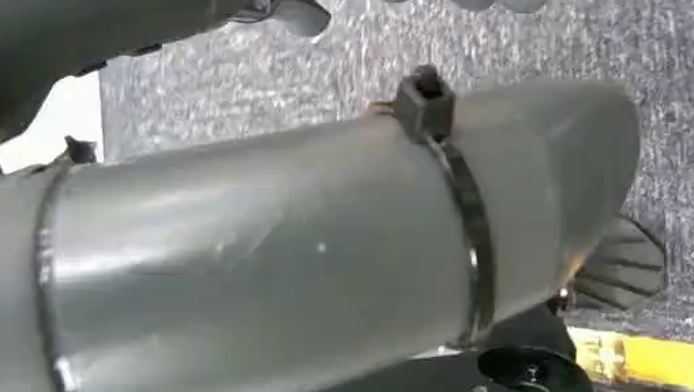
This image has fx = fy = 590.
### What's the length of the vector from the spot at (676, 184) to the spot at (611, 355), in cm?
The distance is about 19.0 cm.

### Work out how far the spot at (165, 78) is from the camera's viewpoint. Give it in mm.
Roughly 1047 mm.

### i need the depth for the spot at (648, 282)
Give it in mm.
Roughly 564 mm from the viewpoint.

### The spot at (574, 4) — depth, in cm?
58.7 cm or so.

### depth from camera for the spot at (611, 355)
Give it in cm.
60.4 cm.

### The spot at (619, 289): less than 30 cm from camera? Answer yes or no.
No

